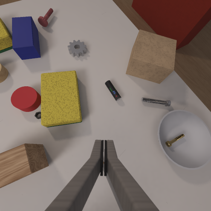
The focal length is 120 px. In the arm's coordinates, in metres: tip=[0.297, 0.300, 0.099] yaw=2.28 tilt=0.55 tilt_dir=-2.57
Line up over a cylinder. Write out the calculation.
Cylinder: at (26, 99)
Where the gripper would land: (99, 146)
Error right in the picture ≈ -0.149 m
Error up in the picture ≈ 0.086 m
Picture right, in the arm's axes = (cos(yaw), sin(yaw)) = (cos(2.28), sin(2.28)) = (-0.651, 0.759)
Picture up, in the arm's axes = (-sin(yaw), cos(yaw)) = (-0.759, -0.651)
Move = error right · picture right + error up · picture up = -0.149 · (-0.651, 0.759) + 0.086 · (-0.759, -0.651) = (0.032, -0.169) m
New position = tip + move = (0.297, 0.300) + (0.032, -0.169) = (0.329, 0.131) m
Distance to move = √(0.032² + (-0.169)²) = 0.172 m
Lined up already (within 0.02 m)? 0.172 ≥ 0.02, so no
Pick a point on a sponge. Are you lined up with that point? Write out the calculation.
Sponge: at (60, 99)
Where the gripper would land: (99, 146)
Error right in the picture ≈ -0.082 m
Error up in the picture ≈ 0.087 m
Picture right, in the arm's axes = (cos(yaw), sin(yaw)) = (cos(2.28), sin(2.28)) = (-0.651, 0.759)
Picture up, in the arm's axes = (-sin(yaw), cos(yaw)) = (-0.759, -0.651)
Move = error right · picture right + error up · picture up = -0.082 · (-0.651, 0.759) + 0.087 · (-0.759, -0.651) = (-0.013, -0.119) m
New position = tip + move = (0.297, 0.300) + (-0.013, -0.119) = (0.284, 0.181) m
Distance to move = √((-0.013)² + (-0.119)²) = 0.120 m
Lined up (within 0.02 m)? 0.120 ≥ 0.02, so no
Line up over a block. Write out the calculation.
Block: at (21, 162)
Where the gripper would land: (99, 146)
Error right in the picture ≈ -0.108 m
Error up in the picture ≈ -0.023 m
Picture right, in the arm's axes = (cos(yaw), sin(yaw)) = (cos(2.28), sin(2.28)) = (-0.651, 0.759)
Picture up, in the arm's axes = (-sin(yaw), cos(yaw)) = (-0.759, -0.651)
Move = error right · picture right + error up · picture up = -0.108 · (-0.651, 0.759) + (-0.023) · (-0.759, -0.651) = (0.088, -0.067) m
New position = tip + move = (0.297, 0.300) + (0.088, -0.067) = (0.385, 0.233) m
Distance to move = √(0.088² + (-0.067)²) = 0.111 m
Lined up already (within 0.02 m)? 0.111 ≥ 0.02, so no
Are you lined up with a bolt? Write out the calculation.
Bolt: at (174, 140)
Where the gripper would land: (99, 146)
Error right in the picture ≈ 0.153 m
Error up in the picture ≈ 0.014 m
Picture right, in the arm's axes = (cos(yaw), sin(yaw)) = (cos(2.28), sin(2.28)) = (-0.651, 0.759)
Picture up, in the arm's axes = (-sin(yaw), cos(yaw)) = (-0.759, -0.651)
Move = error right · picture right + error up · picture up = 0.153 · (-0.651, 0.759) + 0.014 · (-0.759, -0.651) = (-0.110, 0.107) m
New position = tip + move = (0.297, 0.300) + (-0.110, 0.107) = (0.187, 0.407) m
Distance to move = √((-0.110)² + 0.107²) = 0.153 m
Lined up (within 0.02 m)? 0.153 ≥ 0.02, so no
